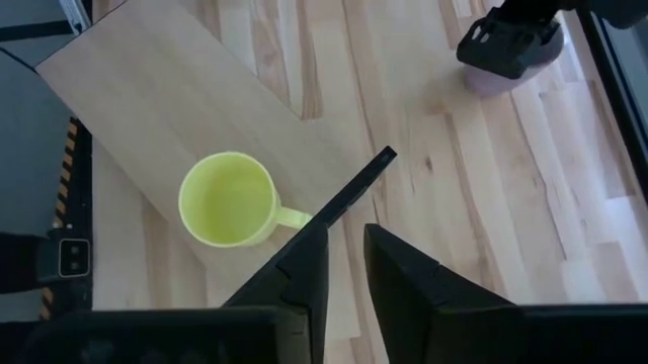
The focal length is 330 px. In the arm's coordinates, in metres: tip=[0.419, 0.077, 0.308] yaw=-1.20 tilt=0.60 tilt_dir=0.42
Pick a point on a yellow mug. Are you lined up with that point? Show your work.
Yellow mug: at (225, 199)
Spot straight below the gripper: (339, 255)
Offset right in the image ~ -0.129 m
Offset up in the image ~ 0.059 m
Image right, in the arm's axes = (cos(yaw), sin(yaw)) = (cos(-1.20), sin(-1.20)) = (0.362, -0.932)
Image up, in the arm's axes = (-sin(yaw), cos(yaw)) = (0.932, 0.362)
Move = offset right * image right + offset up * image up = -0.129 * (0.362, -0.932) + 0.059 * (0.932, 0.362) = (0.008, 0.142) m
New position = tip + move = (0.419, 0.077) + (0.008, 0.142) = (0.427, 0.219) m
Distance to move = sqrt(0.008**2 + 0.142**2) = 0.142 m
Lined up (within 0.02 m)? 0.142 >= 0.02, so no
